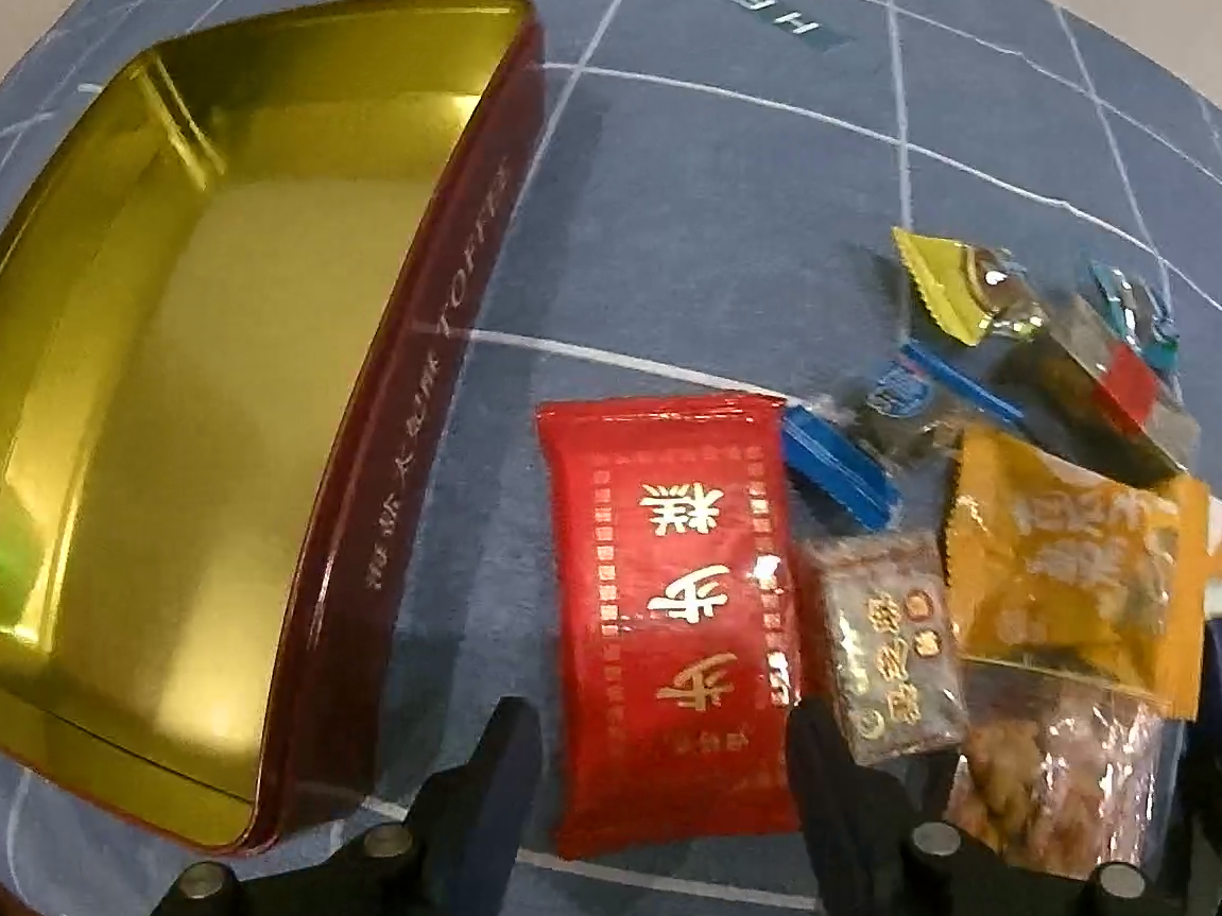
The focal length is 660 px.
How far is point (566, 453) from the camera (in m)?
0.153
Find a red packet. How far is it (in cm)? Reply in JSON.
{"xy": [667, 489], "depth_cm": 15.0}
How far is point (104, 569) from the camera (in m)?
0.143
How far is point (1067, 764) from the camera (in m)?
0.124
